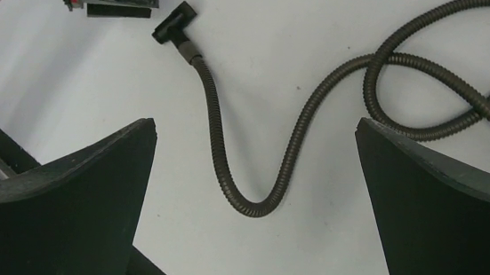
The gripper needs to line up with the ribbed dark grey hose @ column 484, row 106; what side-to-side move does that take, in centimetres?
right 20.5 centimetres
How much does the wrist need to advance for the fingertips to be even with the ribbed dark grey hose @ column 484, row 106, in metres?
0.101 metres
